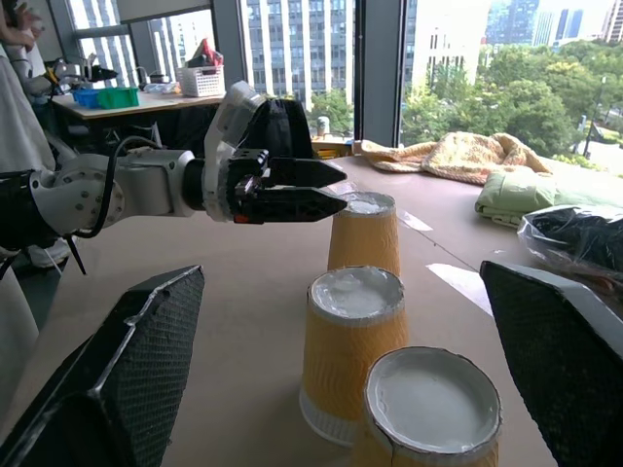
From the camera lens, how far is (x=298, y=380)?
0.269m

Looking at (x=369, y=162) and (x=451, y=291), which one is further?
(x=369, y=162)

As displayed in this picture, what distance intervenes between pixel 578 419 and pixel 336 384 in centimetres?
16.5

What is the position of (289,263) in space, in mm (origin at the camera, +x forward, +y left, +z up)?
(412, 17, -32)

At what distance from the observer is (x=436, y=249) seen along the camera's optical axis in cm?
42.6

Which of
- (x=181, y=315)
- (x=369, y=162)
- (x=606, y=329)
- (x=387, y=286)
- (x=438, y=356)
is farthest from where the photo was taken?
(x=369, y=162)

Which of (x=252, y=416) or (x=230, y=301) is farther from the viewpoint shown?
(x=230, y=301)

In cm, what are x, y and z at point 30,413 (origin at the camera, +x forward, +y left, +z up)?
(5.5, 4.0, -2.6)

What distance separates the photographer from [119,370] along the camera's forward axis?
61 millimetres

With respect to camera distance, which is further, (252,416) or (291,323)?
(291,323)

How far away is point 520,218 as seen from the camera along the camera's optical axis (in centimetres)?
47.9

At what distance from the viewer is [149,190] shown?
332mm

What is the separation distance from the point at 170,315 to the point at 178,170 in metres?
0.275

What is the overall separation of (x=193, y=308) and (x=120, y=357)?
0.031 meters

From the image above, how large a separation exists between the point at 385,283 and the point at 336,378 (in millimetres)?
61

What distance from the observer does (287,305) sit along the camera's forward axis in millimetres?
346

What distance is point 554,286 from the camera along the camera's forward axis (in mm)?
74

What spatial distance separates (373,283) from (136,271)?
0.292 metres

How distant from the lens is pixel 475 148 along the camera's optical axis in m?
0.687

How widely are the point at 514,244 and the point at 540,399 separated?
39.3cm

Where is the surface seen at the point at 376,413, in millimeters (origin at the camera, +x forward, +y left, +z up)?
(147, -27, -70)

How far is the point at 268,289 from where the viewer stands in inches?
14.51

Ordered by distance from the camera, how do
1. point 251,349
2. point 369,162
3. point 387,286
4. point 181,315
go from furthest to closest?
point 369,162, point 251,349, point 387,286, point 181,315
